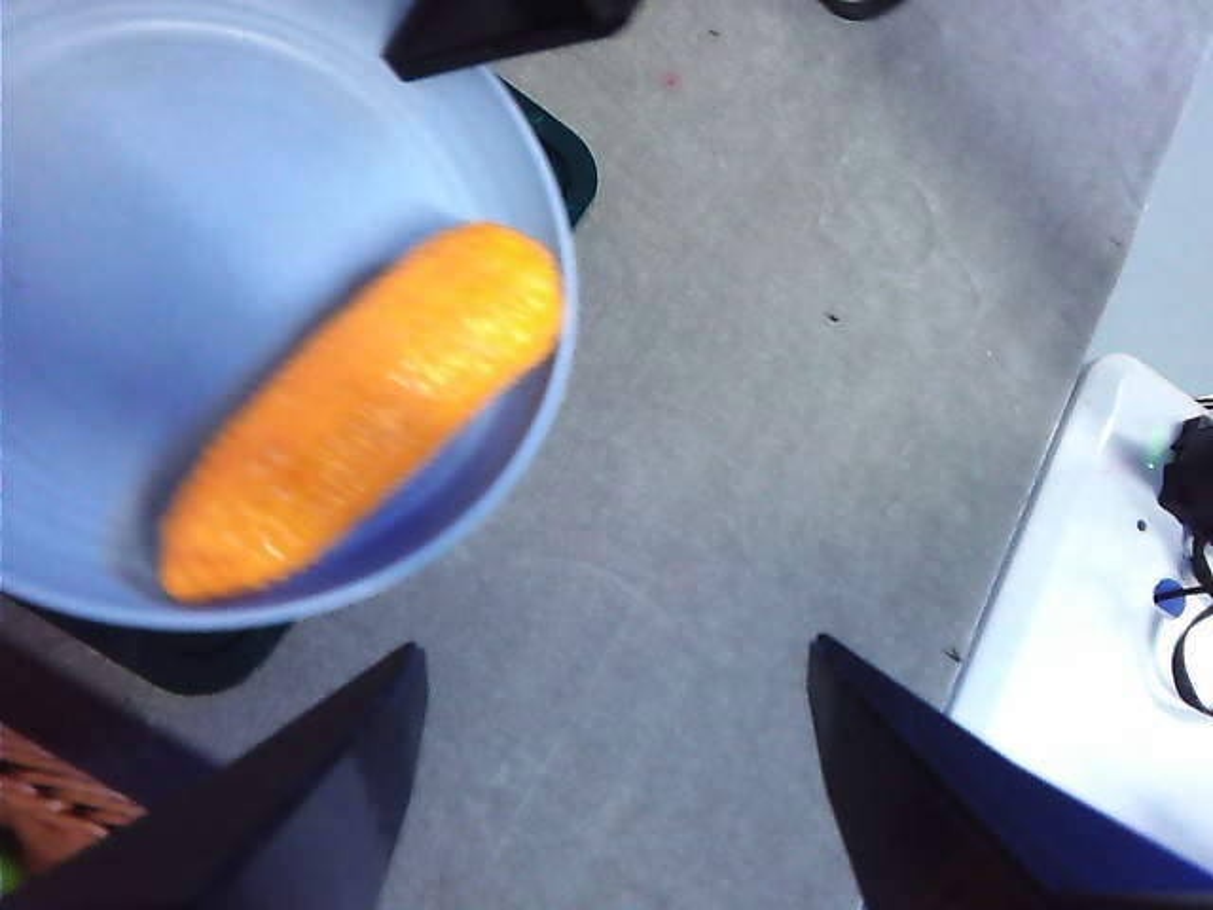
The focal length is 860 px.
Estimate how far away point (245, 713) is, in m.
0.304
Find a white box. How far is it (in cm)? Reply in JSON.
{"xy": [1090, 628], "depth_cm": 40.9}
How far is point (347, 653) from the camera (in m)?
0.317
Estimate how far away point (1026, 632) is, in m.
0.400
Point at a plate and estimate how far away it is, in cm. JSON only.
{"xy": [173, 211], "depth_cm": 23.7}
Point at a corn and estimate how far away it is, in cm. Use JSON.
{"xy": [362, 406], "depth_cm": 23.7}
